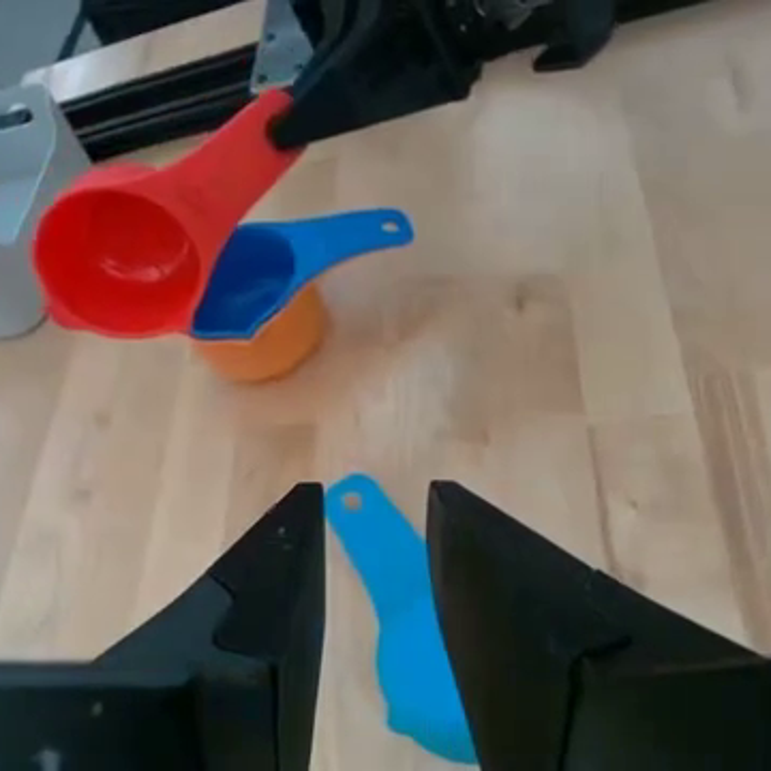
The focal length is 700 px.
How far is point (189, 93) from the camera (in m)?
0.574
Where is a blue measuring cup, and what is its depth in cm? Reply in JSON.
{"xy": [275, 258], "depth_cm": 39.1}
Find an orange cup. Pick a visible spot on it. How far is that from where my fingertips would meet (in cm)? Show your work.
Where the fingertips would meet: at (380, 513), depth ~ 11.0 cm
Orange cup: at (251, 360), depth ~ 38.6 cm
Ahead = object depth - fingertip depth = 38.6 - 11.0 = 27.6 cm
Right of the fingertips ~ -4.6 cm
Down from the fingertips ~ -3.6 cm
Distance = sqrt(ahead**2 + right**2 + down**2) = sqrt(27.6**2 + (-4.6)**2 + (-3.6)**2) = 28.2 cm
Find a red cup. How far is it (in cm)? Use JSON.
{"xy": [131, 234], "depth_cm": 30.6}
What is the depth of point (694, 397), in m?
0.319
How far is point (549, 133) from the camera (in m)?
0.433
